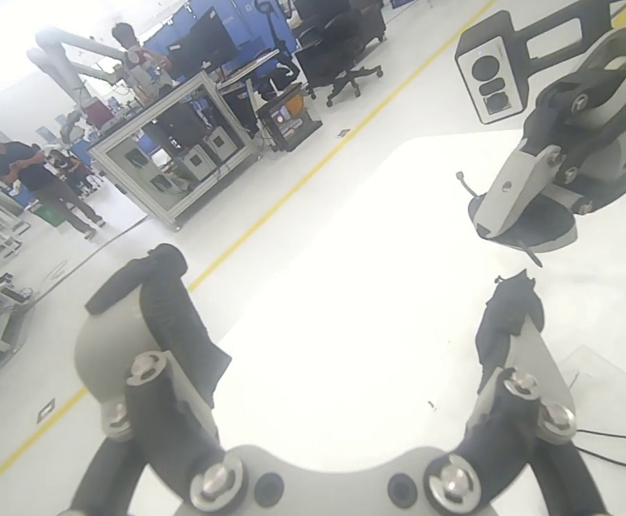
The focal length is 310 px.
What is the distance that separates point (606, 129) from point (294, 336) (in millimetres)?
434

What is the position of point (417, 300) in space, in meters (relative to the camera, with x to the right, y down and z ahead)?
(0.147, 0.060, 0.420)

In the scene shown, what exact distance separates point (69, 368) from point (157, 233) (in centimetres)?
143.5

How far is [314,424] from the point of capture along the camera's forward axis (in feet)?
1.234

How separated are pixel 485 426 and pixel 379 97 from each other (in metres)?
3.304

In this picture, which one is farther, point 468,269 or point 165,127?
point 165,127

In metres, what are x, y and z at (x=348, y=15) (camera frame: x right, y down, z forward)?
(0.392, -2.495, 3.292)

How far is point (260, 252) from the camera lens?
2.142m

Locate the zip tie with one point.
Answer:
(465, 185)

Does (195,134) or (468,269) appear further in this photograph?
(195,134)

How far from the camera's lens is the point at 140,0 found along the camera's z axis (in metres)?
5.078

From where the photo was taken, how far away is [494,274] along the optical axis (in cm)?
38.4

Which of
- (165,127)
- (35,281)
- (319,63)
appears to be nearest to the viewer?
(165,127)

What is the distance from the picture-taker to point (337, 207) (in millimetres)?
2039

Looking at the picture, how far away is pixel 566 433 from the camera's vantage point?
6.8 cm

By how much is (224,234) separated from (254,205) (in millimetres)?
345

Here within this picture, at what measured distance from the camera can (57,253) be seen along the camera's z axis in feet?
15.613

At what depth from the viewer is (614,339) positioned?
27.0 cm
